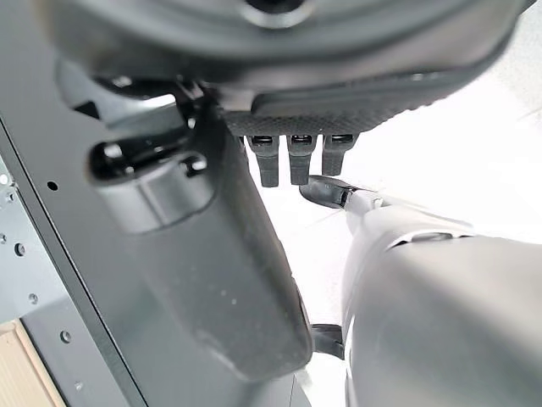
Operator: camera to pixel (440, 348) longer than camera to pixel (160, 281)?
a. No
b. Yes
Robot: b
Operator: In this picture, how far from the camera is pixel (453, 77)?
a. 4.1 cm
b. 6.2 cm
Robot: b
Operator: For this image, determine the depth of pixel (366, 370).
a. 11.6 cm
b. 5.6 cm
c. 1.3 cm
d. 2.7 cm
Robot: a
